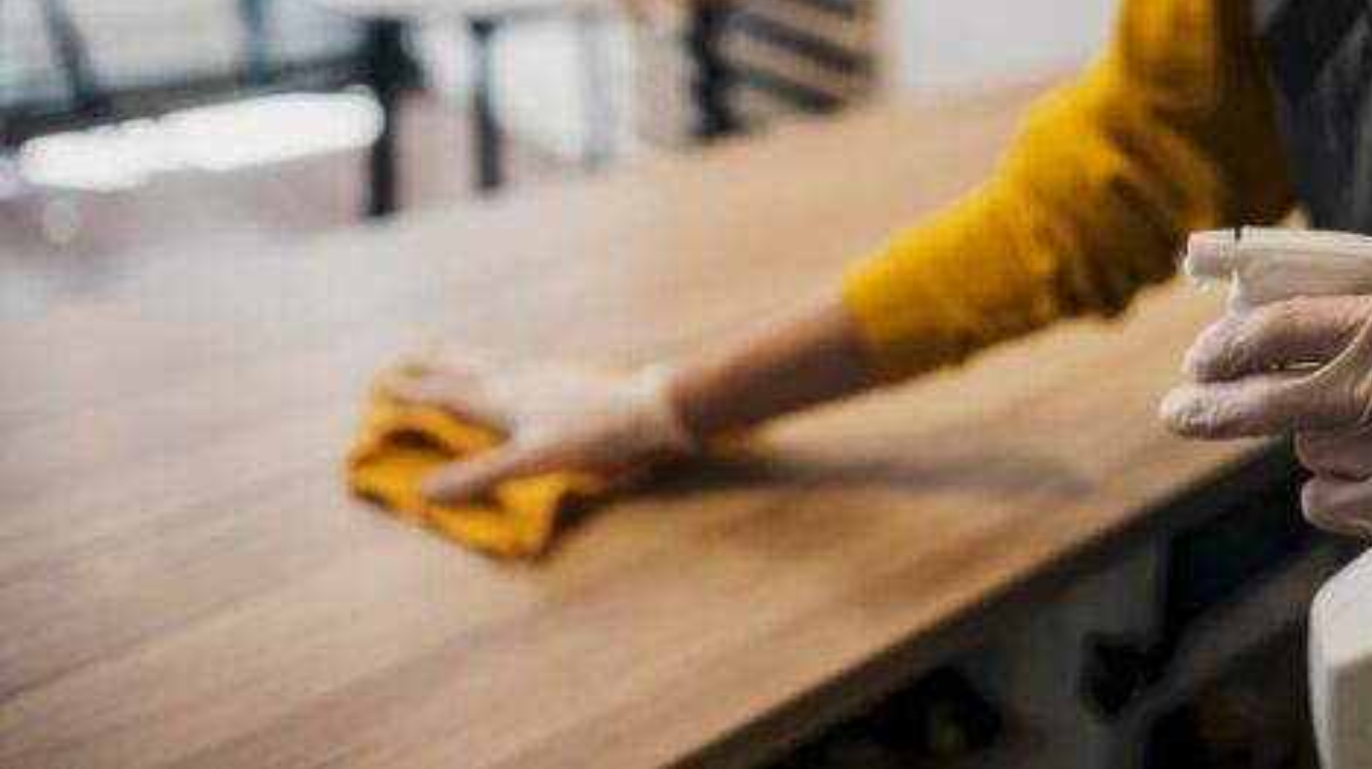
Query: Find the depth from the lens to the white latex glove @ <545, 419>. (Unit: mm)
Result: Estimated at 1249 mm.
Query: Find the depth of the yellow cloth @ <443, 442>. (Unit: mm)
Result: Estimated at 1272 mm.
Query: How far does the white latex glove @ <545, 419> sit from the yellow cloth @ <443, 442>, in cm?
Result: Close to 7.3 cm.
